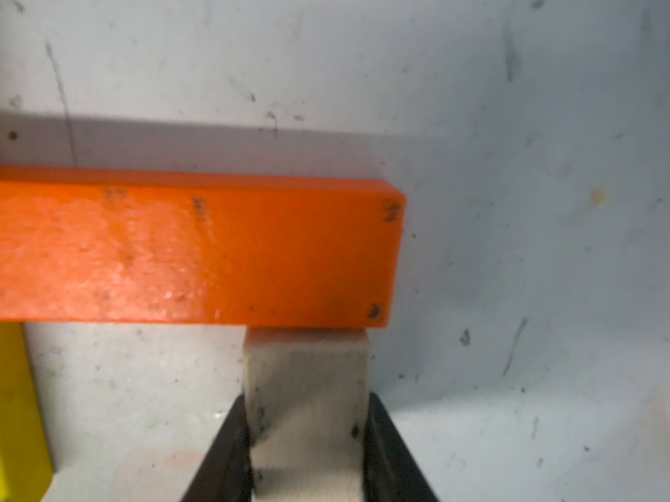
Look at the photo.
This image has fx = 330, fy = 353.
Q1. Give the vertical distance between the gripper's pointing direction and the tan plank at (307,374) in the hand-mounted camera view.
A1. up 27 mm

